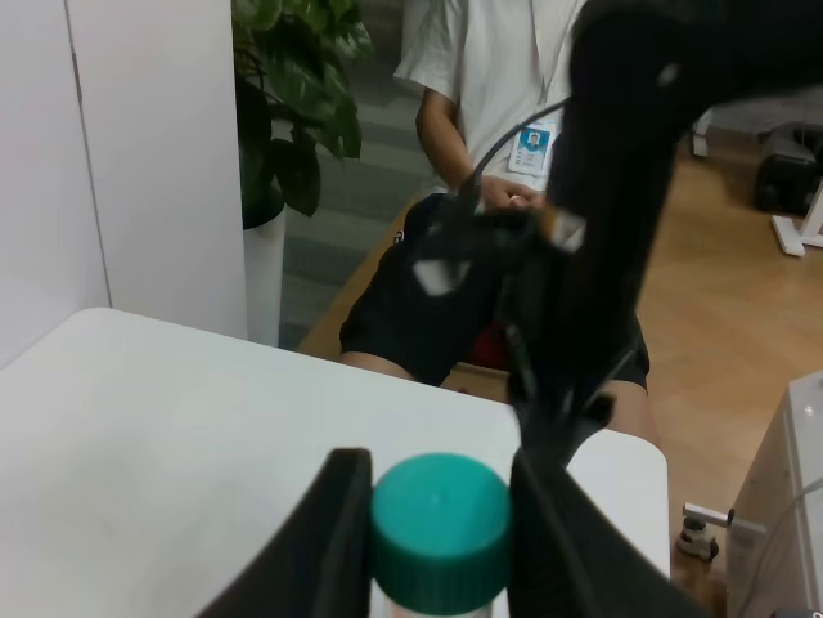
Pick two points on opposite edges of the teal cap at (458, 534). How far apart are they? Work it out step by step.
True size ≈ 1.9 cm
Opposite edges: (374, 533), (510, 536)
Size in pixels = √((510 - 374)² + (536 - 533)²) = 136 px
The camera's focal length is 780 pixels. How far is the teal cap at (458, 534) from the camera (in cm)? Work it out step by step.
Depth = focal length · true size / size in pixels = 780 · 1.9 / 136 = 10.9 cm
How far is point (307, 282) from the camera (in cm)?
214.3
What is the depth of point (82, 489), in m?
0.560
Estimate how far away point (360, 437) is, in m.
0.638
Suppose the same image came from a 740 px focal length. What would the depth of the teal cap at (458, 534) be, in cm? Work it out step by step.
Depth = focal length · true size / size in pixels = 740 · 1.9 / 136 = 10.3 cm
